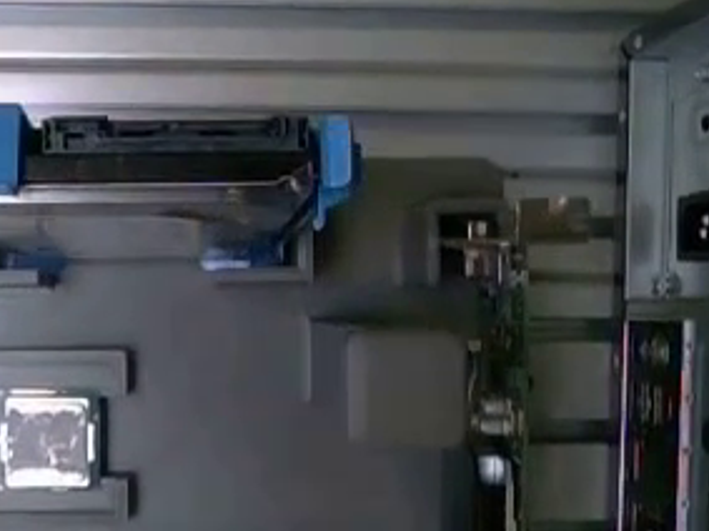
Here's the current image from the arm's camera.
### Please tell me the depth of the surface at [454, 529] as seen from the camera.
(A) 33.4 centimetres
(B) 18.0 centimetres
(A)

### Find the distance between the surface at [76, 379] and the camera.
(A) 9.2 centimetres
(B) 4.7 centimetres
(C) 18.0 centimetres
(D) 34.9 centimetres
(D)

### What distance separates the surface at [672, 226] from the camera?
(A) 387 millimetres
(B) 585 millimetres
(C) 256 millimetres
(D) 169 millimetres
(A)

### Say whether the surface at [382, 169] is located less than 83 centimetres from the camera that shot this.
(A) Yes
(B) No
(A)

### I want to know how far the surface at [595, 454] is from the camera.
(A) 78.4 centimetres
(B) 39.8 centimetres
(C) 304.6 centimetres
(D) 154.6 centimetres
(B)

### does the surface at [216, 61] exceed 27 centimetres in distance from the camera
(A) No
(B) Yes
(B)

